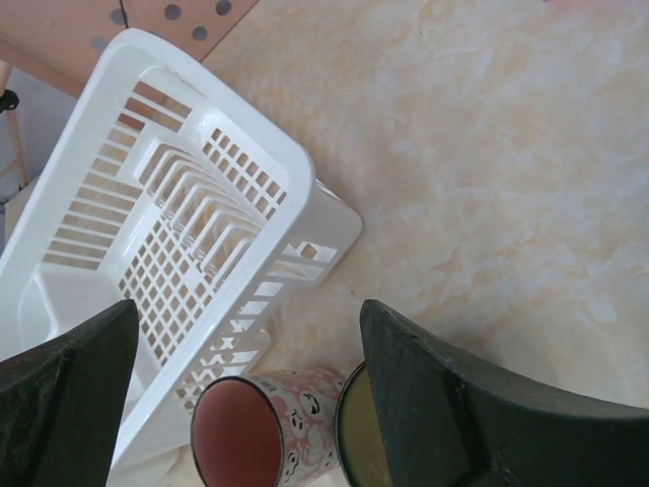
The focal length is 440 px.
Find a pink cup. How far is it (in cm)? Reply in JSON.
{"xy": [265, 415], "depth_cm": 28.7}
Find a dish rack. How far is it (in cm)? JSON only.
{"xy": [181, 218], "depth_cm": 47.9}
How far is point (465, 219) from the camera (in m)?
0.340
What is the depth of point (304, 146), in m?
0.449
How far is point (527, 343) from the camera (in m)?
0.302
